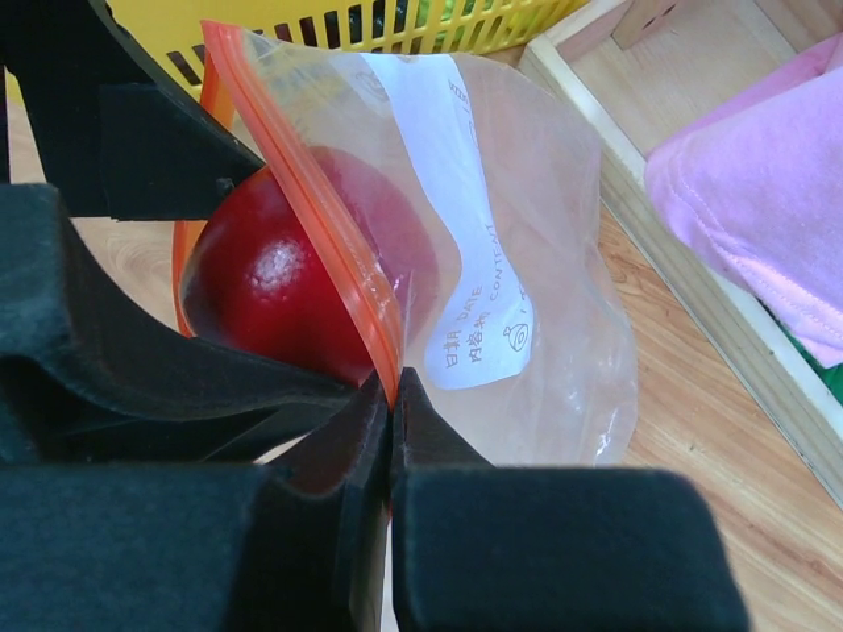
<question>whats the distance gripper tips -> the yellow basket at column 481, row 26
Give it in metres. Use a full sentence.</question>
<answer>The Euclidean distance from the gripper fingertips to the yellow basket is 0.318 m.</answer>
<question>lateral offset of the bag at column 510, row 325 from the end effector's fingertips. Give it in metres. Use a full sentence.</question>
<answer>The side-to-side move that centers the gripper on the bag at column 510, row 325 is 0.037 m right.</answer>
<question>Please report the distance between the lens and the bag at column 510, row 325. Give it in metres. Use a full sentence.</question>
<answer>The z-distance from the camera to the bag at column 510, row 325 is 0.171 m.</answer>
